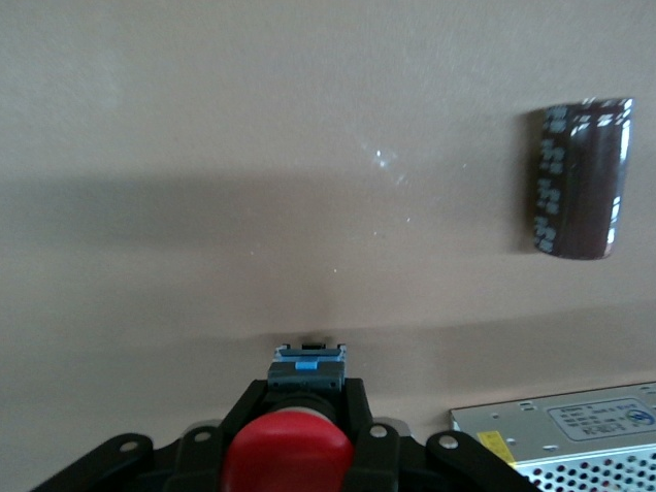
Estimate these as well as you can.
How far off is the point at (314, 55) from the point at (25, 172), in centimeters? Roughly 12.7 centimeters.
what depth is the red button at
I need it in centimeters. Its depth is about 10.4 centimeters.
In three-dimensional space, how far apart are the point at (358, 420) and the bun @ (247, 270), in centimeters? There isn't a bun in this view.
